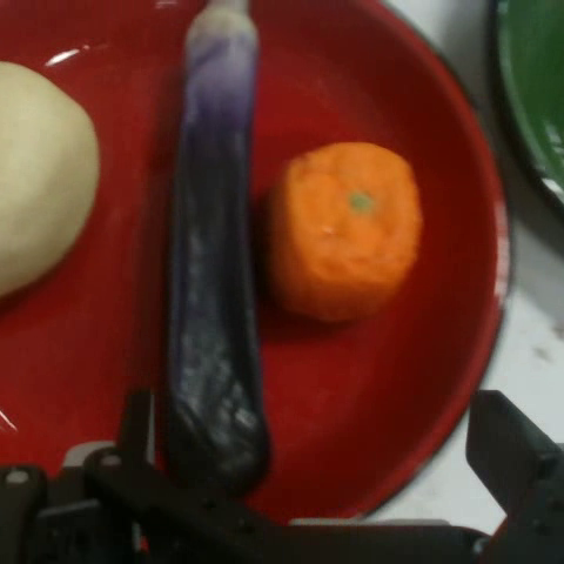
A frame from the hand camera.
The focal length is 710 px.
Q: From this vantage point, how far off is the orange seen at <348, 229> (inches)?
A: I'd estimate 9.5 inches.
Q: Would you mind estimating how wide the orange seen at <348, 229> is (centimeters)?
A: Close to 5.3 centimeters.
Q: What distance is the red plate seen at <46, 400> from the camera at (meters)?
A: Around 0.281 meters.
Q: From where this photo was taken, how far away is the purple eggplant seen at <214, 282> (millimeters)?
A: 250 millimeters.
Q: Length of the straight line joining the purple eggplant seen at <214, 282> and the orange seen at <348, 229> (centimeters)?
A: 4.9 centimeters or so.
